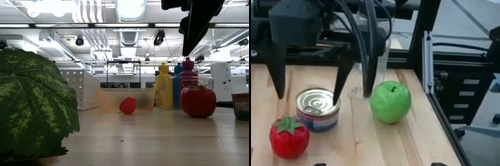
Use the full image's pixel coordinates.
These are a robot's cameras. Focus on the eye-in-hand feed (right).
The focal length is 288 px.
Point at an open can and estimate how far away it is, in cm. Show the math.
Location: (316, 109)
Opposite edges: (296, 109), (339, 109)
Span in pixels = 339 − 296 = 43 px
True span ≈ 7.7 cm
Depth = focal length × true span / span in pixels = 288 × 7.7 / 43 = 51.6 cm
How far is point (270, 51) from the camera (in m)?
0.36
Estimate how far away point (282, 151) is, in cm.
44.9
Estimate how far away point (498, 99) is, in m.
2.21
